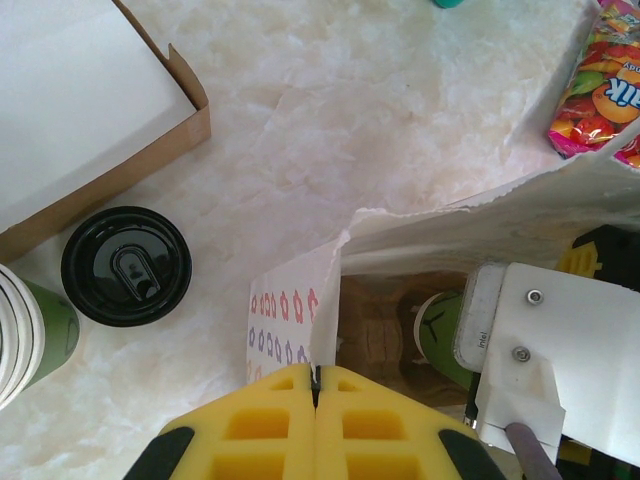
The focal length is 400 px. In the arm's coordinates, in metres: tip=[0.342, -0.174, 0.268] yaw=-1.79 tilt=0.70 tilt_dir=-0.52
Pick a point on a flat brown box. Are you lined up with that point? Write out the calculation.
Flat brown box: at (90, 110)
Going straight down, the gripper lands at: (244, 344)
Offset right in the image ≈ -0.132 m
Offset up in the image ≈ 0.185 m
Image right, in the arm's axes = (cos(yaw), sin(yaw)) = (cos(-1.79), sin(-1.79)) = (-0.217, -0.976)
Image up, in the arm's axes = (-sin(yaw), cos(yaw)) = (0.976, -0.217)
Move = offset right × image right + offset up × image up = -0.132 × (-0.217, -0.976) + 0.185 × (0.976, -0.217) = (0.209, 0.089) m
New position = tip + move = (0.342, -0.174) + (0.209, 0.089) = (0.551, -0.085) m
Distance to move = √(0.209² + 0.089²) = 0.227 m
Lined up (within 0.02 m)? 0.227 ≥ 0.02, so no
